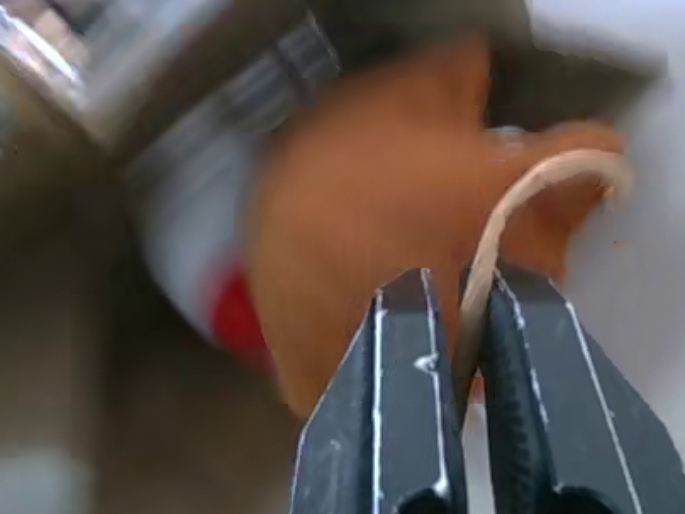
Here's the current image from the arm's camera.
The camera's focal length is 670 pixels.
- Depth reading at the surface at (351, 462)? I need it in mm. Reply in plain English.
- The depth of the surface at (351, 462) is 62 mm.
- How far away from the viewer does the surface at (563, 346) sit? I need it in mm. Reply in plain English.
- Looking through the camera, the surface at (563, 346) is about 70 mm away.
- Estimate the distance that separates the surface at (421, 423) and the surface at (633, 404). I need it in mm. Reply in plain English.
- The straight-line distance between the surface at (421, 423) and the surface at (633, 404) is 21 mm.
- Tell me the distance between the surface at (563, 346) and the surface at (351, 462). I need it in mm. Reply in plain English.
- The real-world distance between the surface at (563, 346) and the surface at (351, 462) is approximately 25 mm.
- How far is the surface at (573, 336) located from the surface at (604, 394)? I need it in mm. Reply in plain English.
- Taking depth into account, the surface at (573, 336) and the surface at (604, 394) are 8 mm apart.
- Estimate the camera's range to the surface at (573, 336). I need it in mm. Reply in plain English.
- Looking through the camera, the surface at (573, 336) is about 71 mm away.
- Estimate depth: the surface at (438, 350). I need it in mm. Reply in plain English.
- In camera coordinates, the surface at (438, 350) has a depth of 72 mm.
